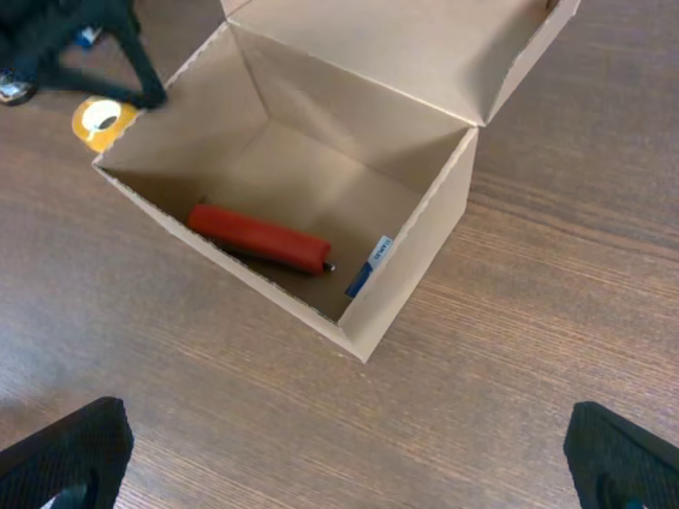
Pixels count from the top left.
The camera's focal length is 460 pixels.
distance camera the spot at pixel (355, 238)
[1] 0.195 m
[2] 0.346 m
[2] 0.346 m
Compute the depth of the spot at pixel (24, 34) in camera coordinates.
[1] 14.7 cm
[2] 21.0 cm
[2] 21.0 cm
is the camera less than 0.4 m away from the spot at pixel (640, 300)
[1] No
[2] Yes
[2] Yes
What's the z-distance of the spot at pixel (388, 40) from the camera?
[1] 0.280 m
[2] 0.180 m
[1] 0.280 m
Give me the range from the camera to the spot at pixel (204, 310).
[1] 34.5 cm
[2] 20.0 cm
[1] 34.5 cm
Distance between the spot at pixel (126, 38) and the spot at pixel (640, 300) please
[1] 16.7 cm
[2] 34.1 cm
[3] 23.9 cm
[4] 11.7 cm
[2] 34.1 cm
